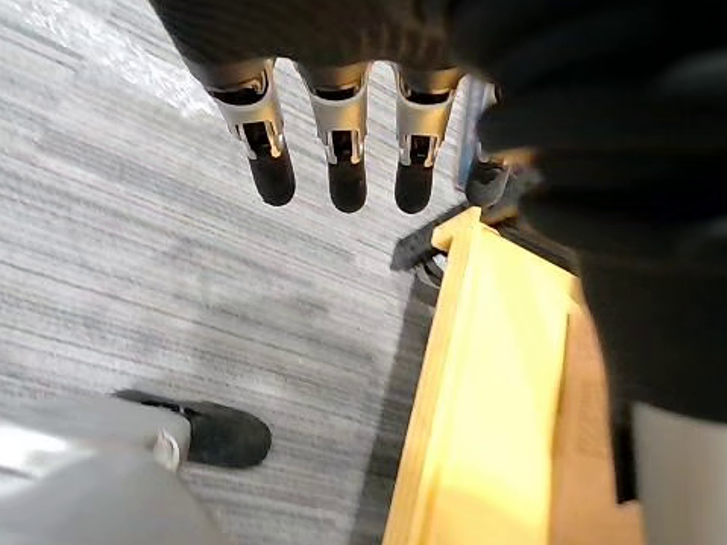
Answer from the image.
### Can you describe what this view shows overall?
Metallic robot fingers with black tips reach in from the top, above a grey streaked floor. A bright yellow object with straight edges stands on the right, with a brown surface beside it. A pale, rounded form and a dark, rounded shape are at the lower left.

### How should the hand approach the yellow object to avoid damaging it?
Slowly, with a gentle grip.

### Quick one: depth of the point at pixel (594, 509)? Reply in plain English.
The point at pixel (594, 509) lies at roughly 40.8 centimetres from the camera.

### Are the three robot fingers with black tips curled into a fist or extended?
The three fingers are extended.

